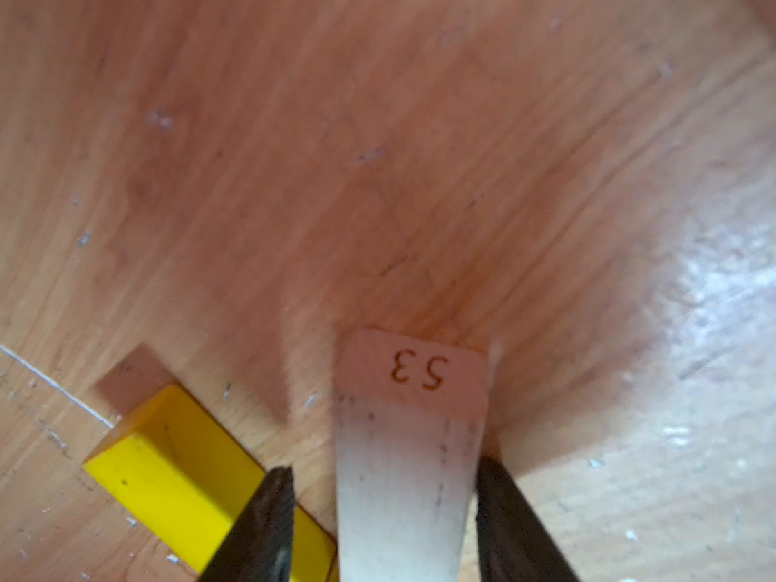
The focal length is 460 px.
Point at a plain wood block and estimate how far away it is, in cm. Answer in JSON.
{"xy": [413, 387], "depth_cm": 7.9}
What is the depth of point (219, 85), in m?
0.074
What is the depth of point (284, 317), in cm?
9.2
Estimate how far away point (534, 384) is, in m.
0.082
